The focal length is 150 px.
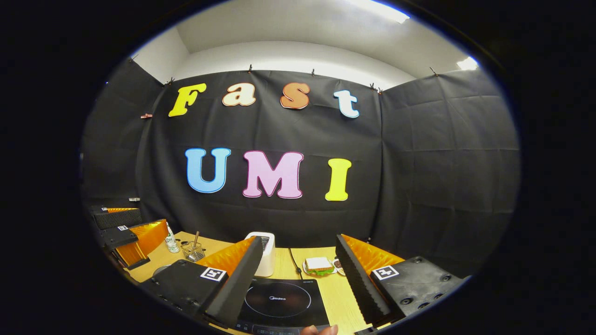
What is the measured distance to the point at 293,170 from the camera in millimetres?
922

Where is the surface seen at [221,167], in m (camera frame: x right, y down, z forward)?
(-0.477, -0.028, 0.856)

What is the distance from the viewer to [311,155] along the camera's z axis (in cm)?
94.4

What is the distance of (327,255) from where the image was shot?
0.665 meters

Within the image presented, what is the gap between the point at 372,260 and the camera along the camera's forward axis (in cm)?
8.0

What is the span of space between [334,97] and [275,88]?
453mm

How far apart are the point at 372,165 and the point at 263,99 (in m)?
0.938

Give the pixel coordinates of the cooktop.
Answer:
(281,302)

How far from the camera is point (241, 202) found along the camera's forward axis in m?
0.870

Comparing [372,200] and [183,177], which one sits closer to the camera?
[183,177]

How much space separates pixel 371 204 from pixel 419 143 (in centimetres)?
60.4

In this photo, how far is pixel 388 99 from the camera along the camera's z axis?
969 mm

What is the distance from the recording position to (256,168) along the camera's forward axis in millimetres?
894

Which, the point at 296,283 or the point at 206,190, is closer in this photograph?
the point at 296,283

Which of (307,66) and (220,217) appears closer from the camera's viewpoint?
(220,217)

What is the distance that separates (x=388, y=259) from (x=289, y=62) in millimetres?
1600

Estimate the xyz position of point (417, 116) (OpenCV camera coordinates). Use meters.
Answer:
(0.838, -0.435, 0.733)

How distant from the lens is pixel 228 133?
87.5cm
